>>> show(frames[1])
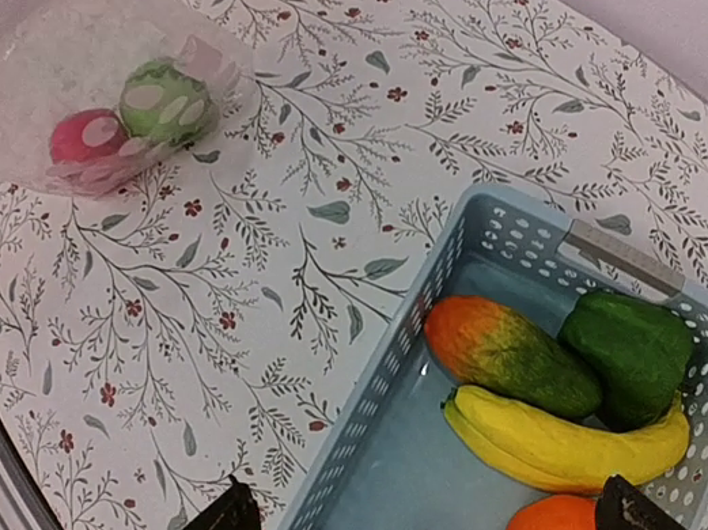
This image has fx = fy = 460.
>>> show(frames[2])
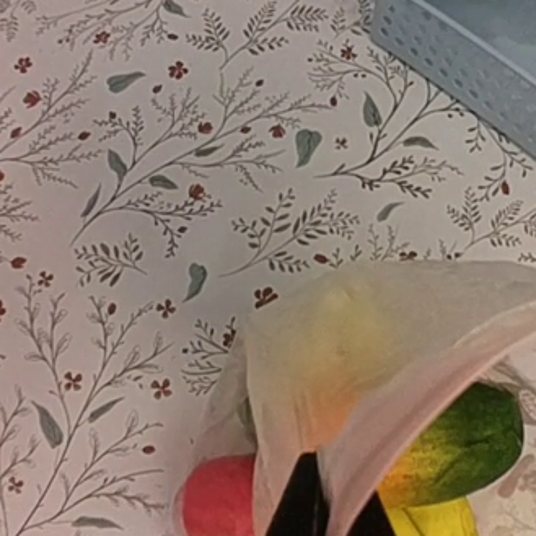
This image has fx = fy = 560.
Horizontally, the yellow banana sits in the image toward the right.
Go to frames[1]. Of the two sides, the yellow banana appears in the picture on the right.
